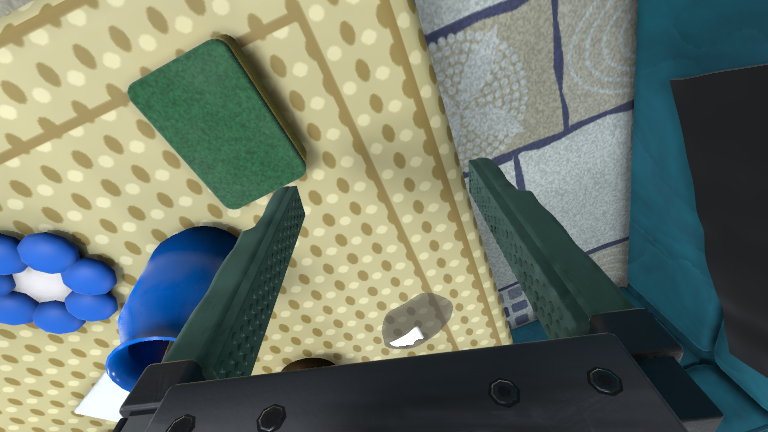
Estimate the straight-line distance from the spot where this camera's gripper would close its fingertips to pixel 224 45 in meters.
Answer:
0.122

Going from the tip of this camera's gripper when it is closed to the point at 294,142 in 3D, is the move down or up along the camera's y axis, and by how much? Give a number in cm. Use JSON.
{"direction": "up", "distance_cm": 3.7}

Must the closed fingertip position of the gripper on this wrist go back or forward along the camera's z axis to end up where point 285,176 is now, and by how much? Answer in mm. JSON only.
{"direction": "forward", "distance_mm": 70}

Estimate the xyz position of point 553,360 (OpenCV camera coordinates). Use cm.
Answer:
(2.8, 2.4, 5.7)

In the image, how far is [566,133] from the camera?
0.784 meters

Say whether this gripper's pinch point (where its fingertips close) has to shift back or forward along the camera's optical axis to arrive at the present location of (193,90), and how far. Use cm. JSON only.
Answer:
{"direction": "forward", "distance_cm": 3.3}

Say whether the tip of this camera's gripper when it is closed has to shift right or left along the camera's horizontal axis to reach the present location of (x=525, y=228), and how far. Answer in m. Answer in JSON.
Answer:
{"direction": "right", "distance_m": 0.044}

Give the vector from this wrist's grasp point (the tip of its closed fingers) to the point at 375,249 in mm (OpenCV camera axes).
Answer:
(-8, 45, 158)

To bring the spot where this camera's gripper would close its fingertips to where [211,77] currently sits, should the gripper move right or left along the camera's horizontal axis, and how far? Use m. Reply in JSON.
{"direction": "left", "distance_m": 0.098}

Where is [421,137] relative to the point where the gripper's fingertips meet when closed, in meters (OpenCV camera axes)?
(0.029, -0.048, 0.105)

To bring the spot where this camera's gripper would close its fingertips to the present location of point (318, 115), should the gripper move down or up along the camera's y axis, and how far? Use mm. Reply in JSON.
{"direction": "up", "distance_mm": 59}

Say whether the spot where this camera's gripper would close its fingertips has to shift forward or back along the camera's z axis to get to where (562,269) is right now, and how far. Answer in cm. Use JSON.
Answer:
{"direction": "back", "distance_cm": 7.9}

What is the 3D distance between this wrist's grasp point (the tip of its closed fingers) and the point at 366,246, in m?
0.161

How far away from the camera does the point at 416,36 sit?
23.6 cm

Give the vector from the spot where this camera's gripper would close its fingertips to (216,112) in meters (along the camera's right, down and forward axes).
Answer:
(-0.101, -0.049, 0.041)

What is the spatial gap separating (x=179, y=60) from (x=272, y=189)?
0.091 m

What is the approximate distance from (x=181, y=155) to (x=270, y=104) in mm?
64

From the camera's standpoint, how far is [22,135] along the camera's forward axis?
0.226 meters

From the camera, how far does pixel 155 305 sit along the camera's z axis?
0.686 ft

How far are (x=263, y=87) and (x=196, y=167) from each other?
2.66 inches
